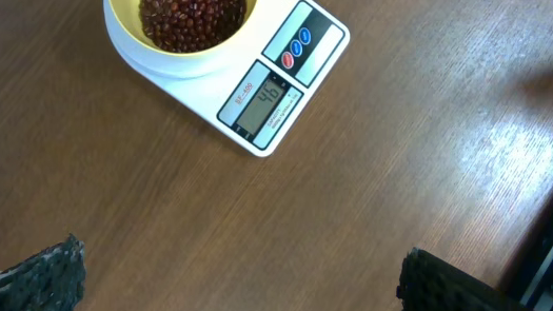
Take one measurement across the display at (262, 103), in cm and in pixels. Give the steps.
Actual size ≈ 5.1 cm
Edge pixels: (244, 129), (276, 85)
Apparent size = √((276 - 244)² + (129 - 85)²) = 54 px
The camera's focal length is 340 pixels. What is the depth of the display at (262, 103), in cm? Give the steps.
Distance = focal length · actual size / apparent size = 340 · 5.1 / 54 = 32.1 cm
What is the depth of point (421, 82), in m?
0.343
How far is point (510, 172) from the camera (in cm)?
33.5
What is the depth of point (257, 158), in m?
0.333
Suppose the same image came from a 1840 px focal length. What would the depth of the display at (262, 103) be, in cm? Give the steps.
Distance = focal length · actual size / apparent size = 1840 · 5.1 / 54 = 173.8 cm
